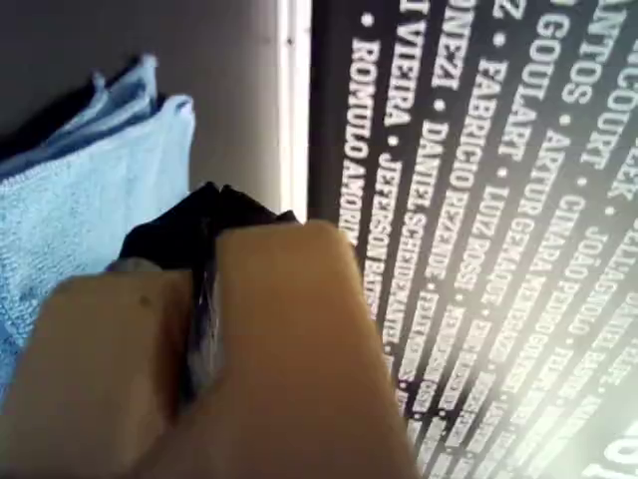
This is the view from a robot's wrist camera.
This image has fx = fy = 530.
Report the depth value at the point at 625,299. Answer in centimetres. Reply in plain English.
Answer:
From the viewpoint of this photo, the point at 625,299 is 68.6 cm away.
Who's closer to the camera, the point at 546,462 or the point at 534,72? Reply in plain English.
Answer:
Between the point at 546,462 and the point at 534,72, the one more in the foreground is the point at 534,72.
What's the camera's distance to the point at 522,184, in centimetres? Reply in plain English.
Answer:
The camera is separated from the point at 522,184 by 60.8 cm.
